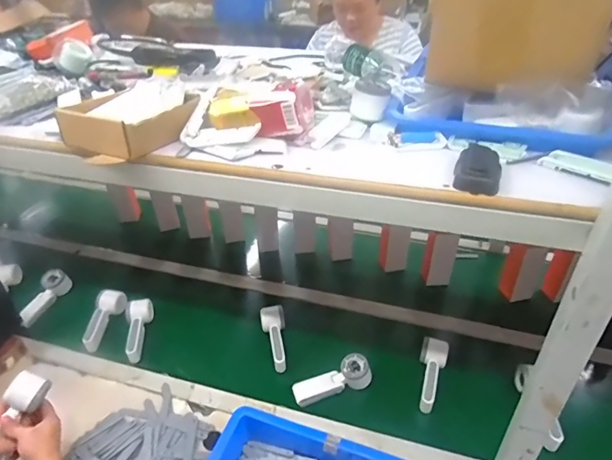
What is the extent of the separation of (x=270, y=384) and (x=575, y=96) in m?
0.771

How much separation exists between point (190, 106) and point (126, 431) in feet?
2.044

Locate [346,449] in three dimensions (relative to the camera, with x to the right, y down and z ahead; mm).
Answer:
(66, 359, 700)

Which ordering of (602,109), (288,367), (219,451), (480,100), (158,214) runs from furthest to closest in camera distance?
(158,214) > (288,367) > (219,451) > (480,100) > (602,109)

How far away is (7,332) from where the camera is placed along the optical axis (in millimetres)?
947

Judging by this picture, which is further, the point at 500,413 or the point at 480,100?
the point at 500,413

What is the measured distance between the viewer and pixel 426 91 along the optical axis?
2.168 feet

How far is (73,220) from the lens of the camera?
1.376 m

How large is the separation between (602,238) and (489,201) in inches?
4.79

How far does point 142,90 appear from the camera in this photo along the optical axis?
688 millimetres

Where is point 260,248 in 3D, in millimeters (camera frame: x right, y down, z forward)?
(-137, 56, 1281)

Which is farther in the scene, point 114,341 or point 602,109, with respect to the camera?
point 114,341

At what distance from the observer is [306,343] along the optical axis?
976 mm

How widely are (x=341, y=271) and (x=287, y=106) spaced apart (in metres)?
0.716

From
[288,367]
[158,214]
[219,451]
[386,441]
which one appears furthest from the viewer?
[158,214]

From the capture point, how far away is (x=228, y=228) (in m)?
1.326

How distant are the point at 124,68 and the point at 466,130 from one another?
75.3 cm

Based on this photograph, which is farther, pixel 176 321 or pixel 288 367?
pixel 176 321

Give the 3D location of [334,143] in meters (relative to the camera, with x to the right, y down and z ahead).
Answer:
(0.043, -0.127, 0.631)

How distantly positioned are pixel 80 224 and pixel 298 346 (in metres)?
0.866

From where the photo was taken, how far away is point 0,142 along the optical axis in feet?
2.139

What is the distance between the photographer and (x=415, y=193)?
513mm

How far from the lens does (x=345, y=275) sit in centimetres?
121.3
